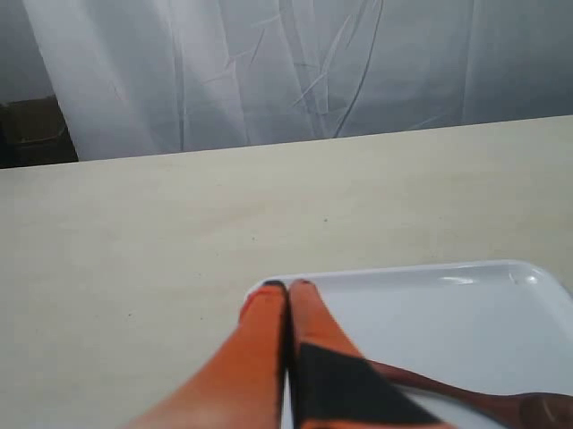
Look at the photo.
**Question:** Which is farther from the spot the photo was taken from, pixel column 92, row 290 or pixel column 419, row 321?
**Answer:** pixel column 92, row 290

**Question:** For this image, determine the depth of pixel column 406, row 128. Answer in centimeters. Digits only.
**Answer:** 80.7

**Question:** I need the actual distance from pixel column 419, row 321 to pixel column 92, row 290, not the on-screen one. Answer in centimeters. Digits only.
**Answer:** 29.7

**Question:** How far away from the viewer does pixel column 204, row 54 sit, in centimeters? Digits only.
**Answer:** 72.9

